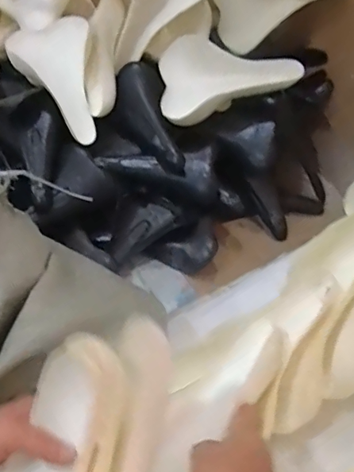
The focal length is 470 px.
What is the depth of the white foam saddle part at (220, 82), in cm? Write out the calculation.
Endpoints: (163, 115), (297, 61)
Real span ≈ 28.4 cm
Apparent span = √((297 − 163)² + (115 − 61)²) = 144 px
Distance from the camera = focal length × real span ÷ apparent span = 470 × 28.4 ÷ 144 = 92.7 cm
